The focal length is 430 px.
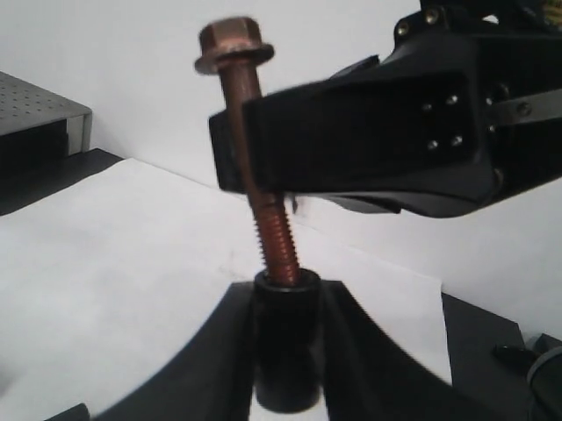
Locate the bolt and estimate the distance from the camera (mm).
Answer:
(274,237), 109 mm

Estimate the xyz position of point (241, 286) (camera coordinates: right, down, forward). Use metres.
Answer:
(-0.010, 0.024, 0.112)

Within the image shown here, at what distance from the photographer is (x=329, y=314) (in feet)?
0.313

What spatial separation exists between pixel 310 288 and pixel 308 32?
0.563m

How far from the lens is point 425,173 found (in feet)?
0.382

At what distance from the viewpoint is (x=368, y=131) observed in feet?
0.369

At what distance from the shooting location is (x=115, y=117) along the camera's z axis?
781 millimetres

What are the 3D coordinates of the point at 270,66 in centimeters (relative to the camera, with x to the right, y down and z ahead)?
(-1.7, -18.7, 64.6)

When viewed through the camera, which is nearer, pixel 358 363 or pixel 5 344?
pixel 358 363

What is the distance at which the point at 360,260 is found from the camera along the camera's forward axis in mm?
692

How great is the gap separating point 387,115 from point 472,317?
0.622 meters

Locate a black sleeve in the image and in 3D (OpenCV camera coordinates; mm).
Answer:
(285, 350), at (1, 38, 105)

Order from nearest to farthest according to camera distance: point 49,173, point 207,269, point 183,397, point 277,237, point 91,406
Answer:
1. point 183,397
2. point 277,237
3. point 91,406
4. point 207,269
5. point 49,173

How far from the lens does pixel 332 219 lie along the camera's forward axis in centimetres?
70.9

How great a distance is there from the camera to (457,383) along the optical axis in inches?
20.24

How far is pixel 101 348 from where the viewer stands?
0.430m

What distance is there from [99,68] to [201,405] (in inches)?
31.18

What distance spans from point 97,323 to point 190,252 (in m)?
0.170

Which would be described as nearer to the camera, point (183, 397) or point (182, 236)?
point (183, 397)
